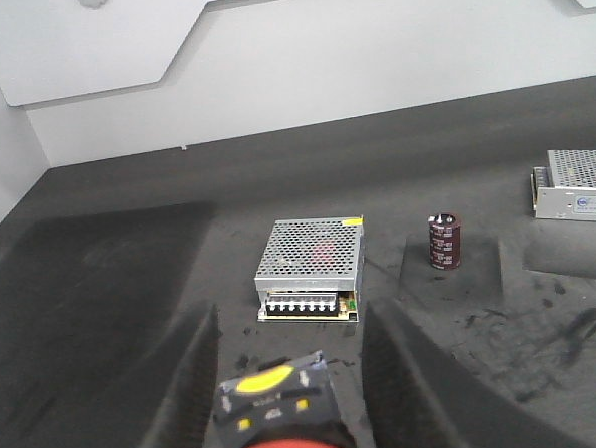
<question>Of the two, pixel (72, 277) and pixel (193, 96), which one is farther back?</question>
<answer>Pixel (193, 96)</answer>
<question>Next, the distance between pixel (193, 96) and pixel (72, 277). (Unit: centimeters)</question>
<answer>41.7 cm</answer>
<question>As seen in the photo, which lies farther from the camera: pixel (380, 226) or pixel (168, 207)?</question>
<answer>Pixel (168, 207)</answer>
